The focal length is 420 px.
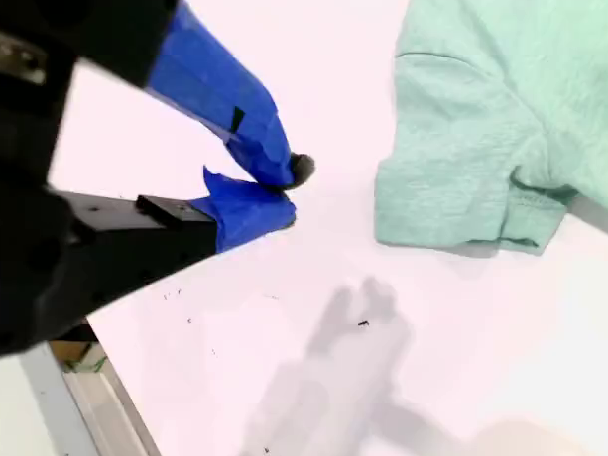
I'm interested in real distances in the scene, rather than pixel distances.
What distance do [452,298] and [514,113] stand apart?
0.088 m

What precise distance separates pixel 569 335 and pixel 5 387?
15.46 inches

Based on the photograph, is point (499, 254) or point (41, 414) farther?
point (41, 414)

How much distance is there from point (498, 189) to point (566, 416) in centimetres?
8.9

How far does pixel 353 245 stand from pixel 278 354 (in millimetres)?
73

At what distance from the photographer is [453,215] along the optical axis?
17.6 centimetres

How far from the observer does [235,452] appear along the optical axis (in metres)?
0.220

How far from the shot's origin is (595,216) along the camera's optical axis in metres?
0.145

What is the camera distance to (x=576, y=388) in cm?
13.8

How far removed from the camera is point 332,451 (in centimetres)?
18.8

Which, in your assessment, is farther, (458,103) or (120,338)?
(120,338)

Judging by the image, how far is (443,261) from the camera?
176 millimetres

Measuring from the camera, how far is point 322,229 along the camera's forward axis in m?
0.224

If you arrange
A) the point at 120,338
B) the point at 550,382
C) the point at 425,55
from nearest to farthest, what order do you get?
the point at 550,382, the point at 425,55, the point at 120,338

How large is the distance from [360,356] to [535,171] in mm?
111

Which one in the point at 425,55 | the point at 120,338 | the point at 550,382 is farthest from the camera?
the point at 120,338

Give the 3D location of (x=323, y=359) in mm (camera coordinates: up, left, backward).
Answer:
(-68, -10, -203)

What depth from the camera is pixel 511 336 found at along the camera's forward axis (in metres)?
0.154

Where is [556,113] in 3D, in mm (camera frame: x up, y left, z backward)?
(49, -98, -162)

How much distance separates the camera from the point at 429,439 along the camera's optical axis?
0.163 meters

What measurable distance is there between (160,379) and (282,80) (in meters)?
0.221

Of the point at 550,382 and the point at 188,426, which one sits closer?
the point at 550,382

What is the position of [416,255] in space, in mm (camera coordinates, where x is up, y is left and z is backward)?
(-13, -49, -186)
